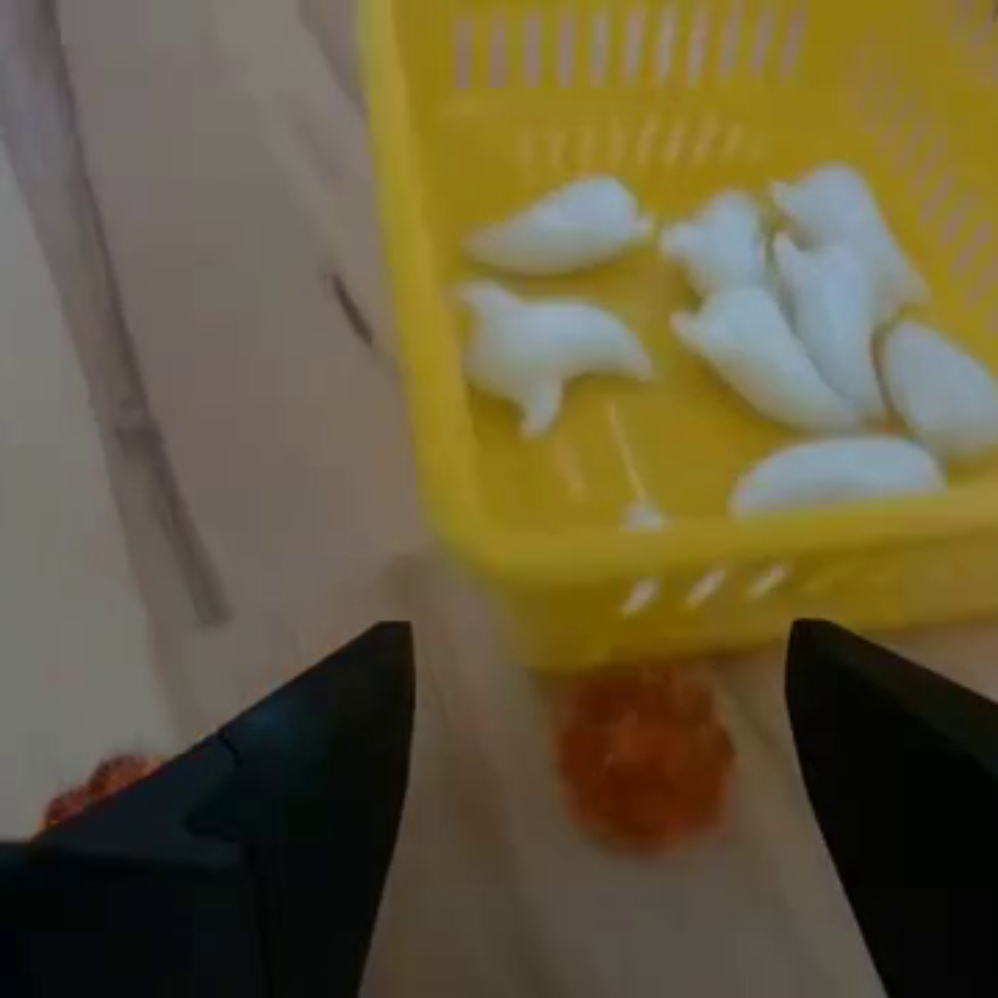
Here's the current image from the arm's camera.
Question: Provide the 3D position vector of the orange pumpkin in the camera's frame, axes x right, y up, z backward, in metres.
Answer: [0.017, -0.033, -0.117]

